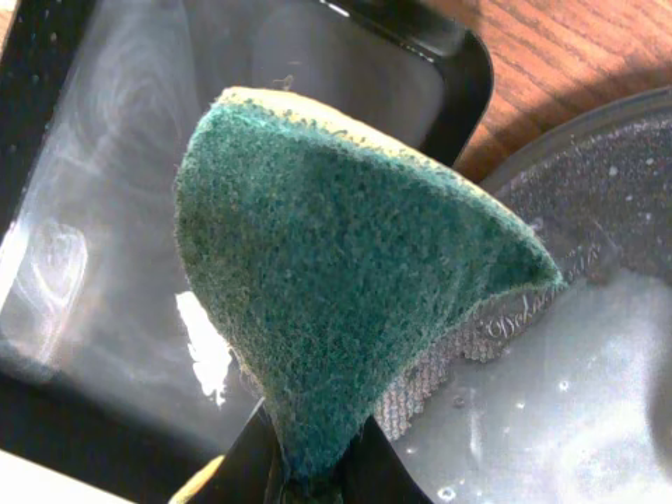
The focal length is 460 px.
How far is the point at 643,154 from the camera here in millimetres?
243

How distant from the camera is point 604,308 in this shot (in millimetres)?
261

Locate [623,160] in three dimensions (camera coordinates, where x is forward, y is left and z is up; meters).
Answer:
(0.243, -0.149, 0.048)

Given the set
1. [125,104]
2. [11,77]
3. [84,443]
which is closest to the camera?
[11,77]

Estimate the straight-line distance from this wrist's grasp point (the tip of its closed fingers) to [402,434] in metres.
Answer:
0.196

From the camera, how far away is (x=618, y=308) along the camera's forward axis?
0.859 feet

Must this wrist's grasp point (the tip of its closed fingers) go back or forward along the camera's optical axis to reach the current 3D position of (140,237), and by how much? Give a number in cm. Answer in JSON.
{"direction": "forward", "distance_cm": 14.0}

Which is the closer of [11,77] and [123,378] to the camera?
[11,77]

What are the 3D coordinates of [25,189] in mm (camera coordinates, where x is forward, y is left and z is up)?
(223, 159, 32)

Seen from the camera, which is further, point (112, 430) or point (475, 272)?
point (112, 430)

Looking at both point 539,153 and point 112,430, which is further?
point 112,430

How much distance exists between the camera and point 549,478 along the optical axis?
283mm

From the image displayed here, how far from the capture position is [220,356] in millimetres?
253

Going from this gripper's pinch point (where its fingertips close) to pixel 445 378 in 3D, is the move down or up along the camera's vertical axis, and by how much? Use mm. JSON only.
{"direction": "down", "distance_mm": 39}

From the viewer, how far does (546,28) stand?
22.9 cm

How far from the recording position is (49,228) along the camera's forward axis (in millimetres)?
230

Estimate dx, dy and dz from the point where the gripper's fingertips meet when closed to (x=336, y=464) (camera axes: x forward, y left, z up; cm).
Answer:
(-2.2, -0.6, 0.0)

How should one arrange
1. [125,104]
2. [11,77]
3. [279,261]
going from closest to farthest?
1. [279,261]
2. [11,77]
3. [125,104]

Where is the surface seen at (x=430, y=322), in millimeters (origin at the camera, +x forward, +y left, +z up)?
(74, -15, -11)

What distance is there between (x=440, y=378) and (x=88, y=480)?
19.8 cm

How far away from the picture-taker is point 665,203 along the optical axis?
0.250 meters

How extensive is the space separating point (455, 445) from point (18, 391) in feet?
0.832

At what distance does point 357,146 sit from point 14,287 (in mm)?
245

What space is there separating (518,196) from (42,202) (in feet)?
0.814

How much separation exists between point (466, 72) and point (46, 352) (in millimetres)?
261

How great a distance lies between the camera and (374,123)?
23.0cm

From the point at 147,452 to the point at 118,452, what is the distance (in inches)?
0.63
